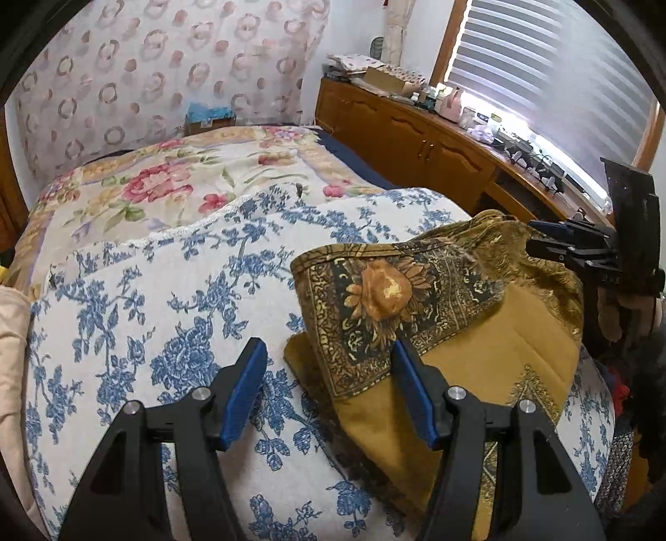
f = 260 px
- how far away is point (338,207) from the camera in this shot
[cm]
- Depth: 25.8 centimetres.
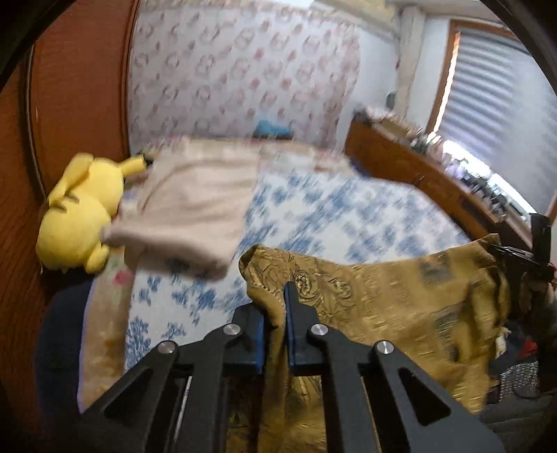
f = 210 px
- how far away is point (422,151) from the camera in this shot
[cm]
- Depth: 154.2 centimetres.
